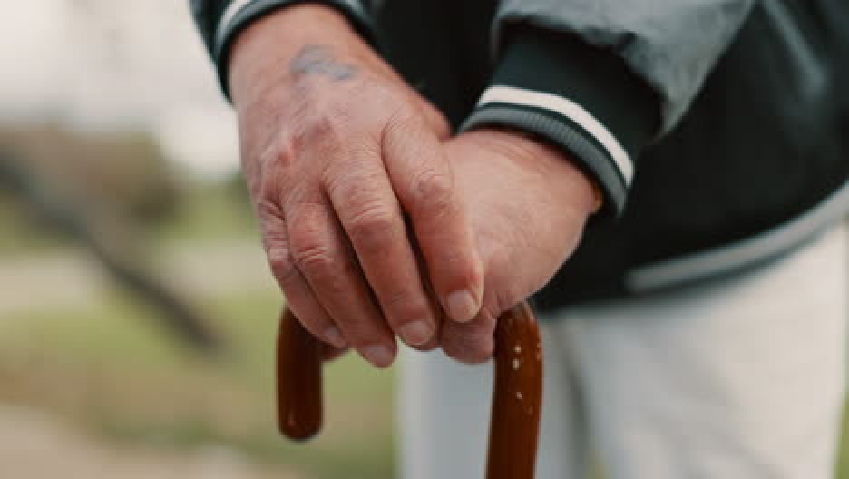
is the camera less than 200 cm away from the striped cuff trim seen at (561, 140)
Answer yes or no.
Yes.
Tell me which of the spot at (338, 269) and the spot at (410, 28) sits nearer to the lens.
The spot at (338, 269) is nearer.
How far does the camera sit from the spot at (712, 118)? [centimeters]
It's roughly 85.0 cm from the lens.
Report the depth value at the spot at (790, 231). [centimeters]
87.0 cm from the camera.
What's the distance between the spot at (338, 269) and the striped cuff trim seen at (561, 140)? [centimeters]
Roughly 12.9 cm.
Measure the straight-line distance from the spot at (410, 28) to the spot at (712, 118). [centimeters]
approx 19.1 cm
